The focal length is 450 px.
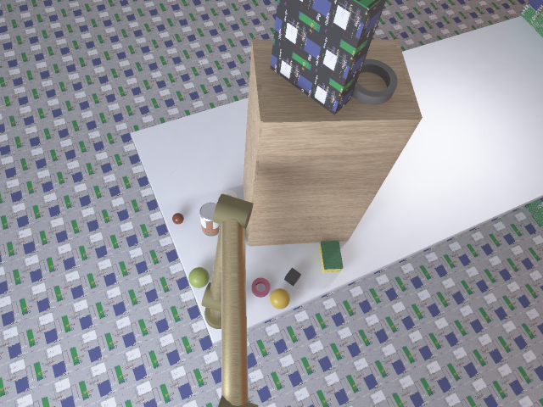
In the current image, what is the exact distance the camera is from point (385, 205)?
1.601 metres

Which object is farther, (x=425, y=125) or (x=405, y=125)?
(x=425, y=125)

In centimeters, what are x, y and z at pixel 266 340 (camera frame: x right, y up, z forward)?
(-2.1, -62.6, 206.6)

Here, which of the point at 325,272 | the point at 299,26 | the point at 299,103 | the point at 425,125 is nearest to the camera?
the point at 299,26

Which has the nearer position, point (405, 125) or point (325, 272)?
point (405, 125)

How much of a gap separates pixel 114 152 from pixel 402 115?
1.889 m

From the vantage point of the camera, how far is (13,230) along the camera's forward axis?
2206 millimetres

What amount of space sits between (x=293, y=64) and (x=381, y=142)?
0.264 meters

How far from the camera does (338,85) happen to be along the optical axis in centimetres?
86.5

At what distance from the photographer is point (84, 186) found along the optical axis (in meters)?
2.348

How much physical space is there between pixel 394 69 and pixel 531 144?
3.561 feet

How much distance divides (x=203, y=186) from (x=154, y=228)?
2.643ft

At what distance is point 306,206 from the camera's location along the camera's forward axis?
1.262m

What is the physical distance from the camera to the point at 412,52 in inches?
77.64

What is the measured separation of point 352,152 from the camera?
103.7 centimetres

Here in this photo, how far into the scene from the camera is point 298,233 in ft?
4.682

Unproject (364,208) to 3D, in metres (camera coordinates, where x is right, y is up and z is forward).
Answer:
(0.268, -0.013, 1.307)

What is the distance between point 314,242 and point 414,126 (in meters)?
0.630

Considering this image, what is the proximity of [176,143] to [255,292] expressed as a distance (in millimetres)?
626

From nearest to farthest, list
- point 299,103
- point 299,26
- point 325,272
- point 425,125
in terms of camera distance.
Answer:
1. point 299,26
2. point 299,103
3. point 325,272
4. point 425,125

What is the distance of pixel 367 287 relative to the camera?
7.310ft

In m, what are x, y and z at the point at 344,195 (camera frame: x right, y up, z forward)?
(0.199, 0.022, 1.225)
